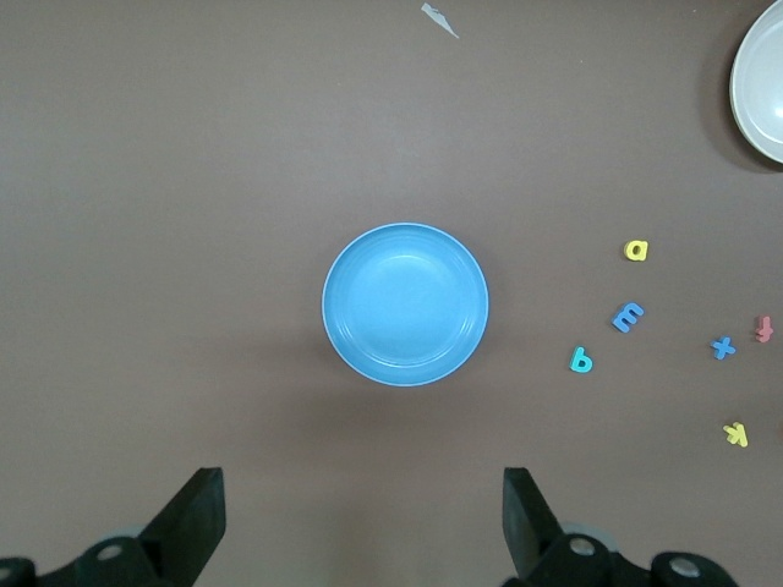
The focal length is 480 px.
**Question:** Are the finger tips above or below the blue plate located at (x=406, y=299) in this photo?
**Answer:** below

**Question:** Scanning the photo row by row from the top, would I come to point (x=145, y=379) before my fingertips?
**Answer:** yes

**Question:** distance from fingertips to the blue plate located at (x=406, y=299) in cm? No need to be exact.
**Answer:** roughly 42cm

